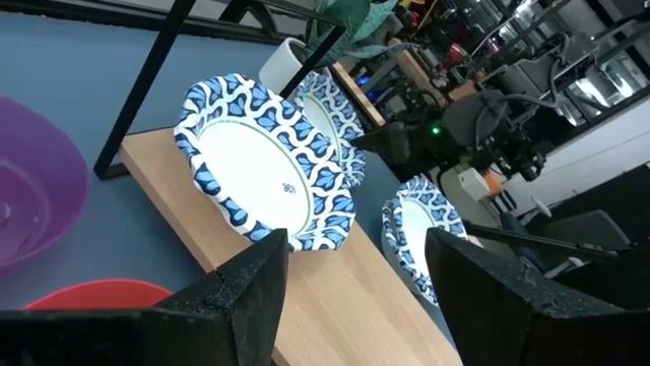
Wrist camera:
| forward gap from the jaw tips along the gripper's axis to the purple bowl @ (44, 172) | 12.4 cm |
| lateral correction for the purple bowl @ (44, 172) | Left: 21.3 cm |
